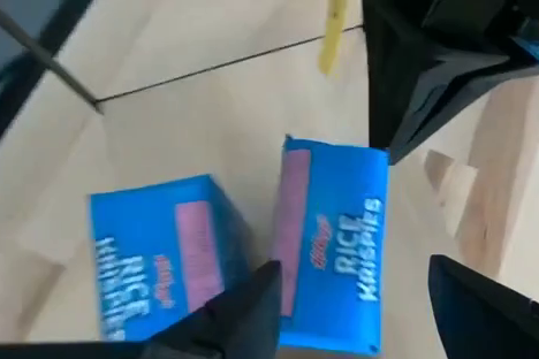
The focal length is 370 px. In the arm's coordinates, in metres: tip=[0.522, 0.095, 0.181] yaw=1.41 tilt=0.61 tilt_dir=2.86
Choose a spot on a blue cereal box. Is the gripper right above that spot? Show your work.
Blue cereal box: at (167, 226)
Spot straight below the gripper: (354, 273)
Offset right in the picture ≈ -0.059 m
Offset up in the picture ≈ 0.015 m
Picture right, in the arm's axes = (cos(yaw), sin(yaw)) = (cos(1.41), sin(1.41)) = (0.160, 0.987)
Picture up, in the arm's axes = (-sin(yaw), cos(yaw)) = (-0.987, 0.160)
Move = offset right × picture right + offset up × picture up = -0.059 × (0.160, 0.987) + 0.015 × (-0.987, 0.160) = (-0.024, -0.056) m
Goal = tip + move = (0.522, 0.095) + (-0.024, -0.056) = (0.498, 0.039) m
Length of the move = √((-0.024)² + (-0.056)²) = 0.061 m
Lined up (within 0.02 m)? 0.061 ≥ 0.02, so no
